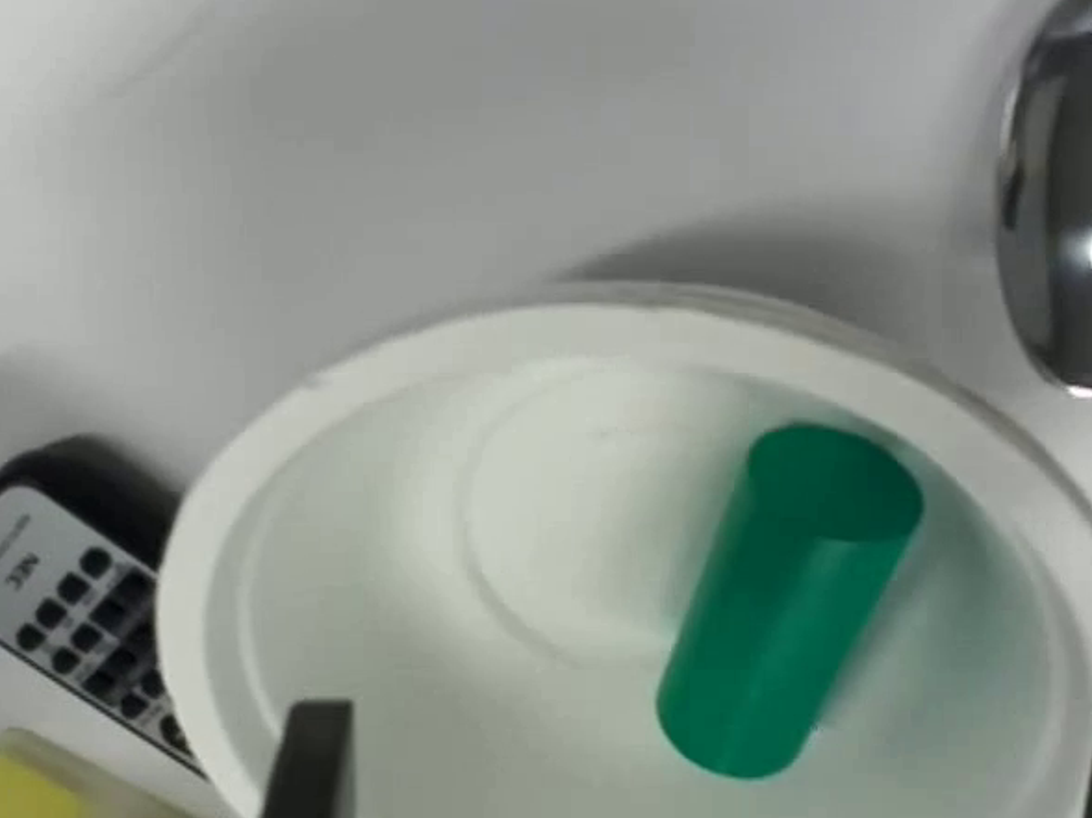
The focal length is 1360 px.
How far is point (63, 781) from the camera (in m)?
0.338
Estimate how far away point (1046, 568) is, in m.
0.186
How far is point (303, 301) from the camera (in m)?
0.247
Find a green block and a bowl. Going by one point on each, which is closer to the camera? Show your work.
Green block: at (787, 603), depth ~ 23.2 cm
Bowl: at (471, 763), depth ~ 28.0 cm
Compare the depths: 23.2 < 28.0
Closer to the camera: green block
